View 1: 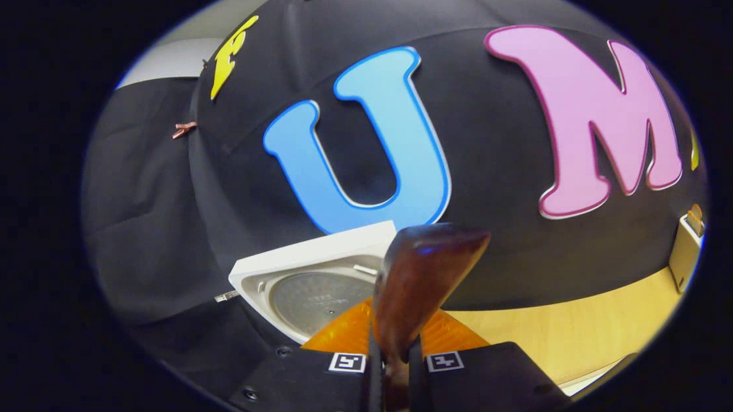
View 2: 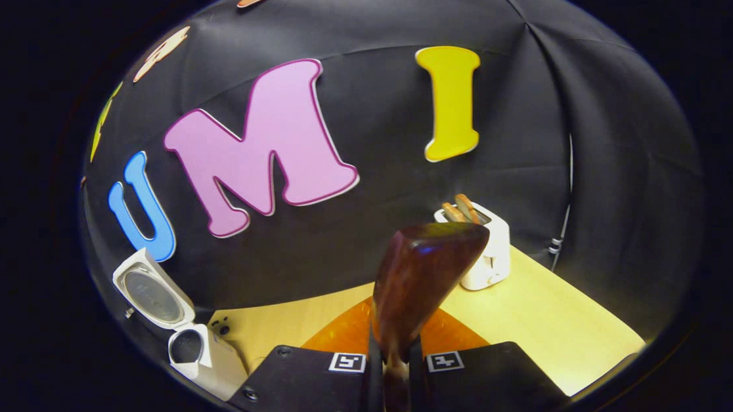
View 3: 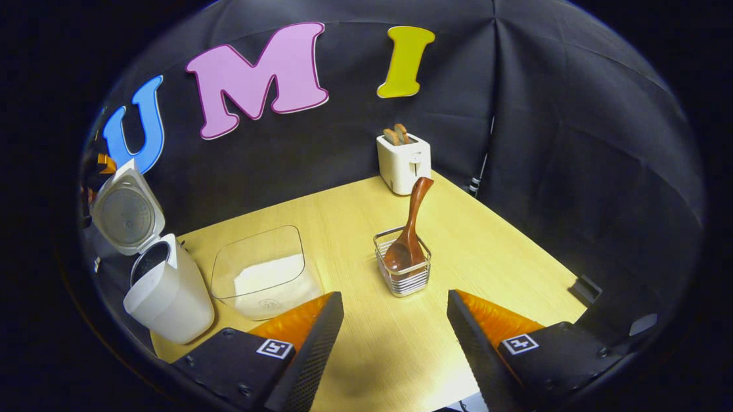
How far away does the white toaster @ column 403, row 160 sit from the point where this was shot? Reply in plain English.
Estimated at 56.1 centimetres.
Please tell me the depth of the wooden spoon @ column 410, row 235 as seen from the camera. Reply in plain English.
The depth is 33.9 centimetres.
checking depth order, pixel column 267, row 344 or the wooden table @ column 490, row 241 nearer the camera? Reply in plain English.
Pixel column 267, row 344 is nearer.
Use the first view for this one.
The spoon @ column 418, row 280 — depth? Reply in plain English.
Depth: 6.1 centimetres.
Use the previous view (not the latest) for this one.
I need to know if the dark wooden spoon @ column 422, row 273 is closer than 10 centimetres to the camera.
yep
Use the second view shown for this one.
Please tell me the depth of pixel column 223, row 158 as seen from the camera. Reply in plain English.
Close to 32.1 centimetres.
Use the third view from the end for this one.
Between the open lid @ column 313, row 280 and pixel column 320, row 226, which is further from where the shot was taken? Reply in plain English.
It's pixel column 320, row 226.
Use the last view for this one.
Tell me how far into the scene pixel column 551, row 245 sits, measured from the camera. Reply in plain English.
55.0 centimetres or so.
